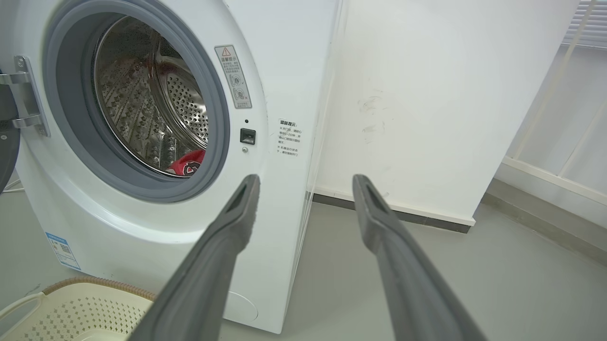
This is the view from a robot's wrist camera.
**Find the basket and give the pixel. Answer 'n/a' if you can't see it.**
[80, 307]

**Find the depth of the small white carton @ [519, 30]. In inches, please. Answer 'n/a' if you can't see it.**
n/a

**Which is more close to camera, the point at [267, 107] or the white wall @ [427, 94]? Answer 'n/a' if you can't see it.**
The point at [267, 107]

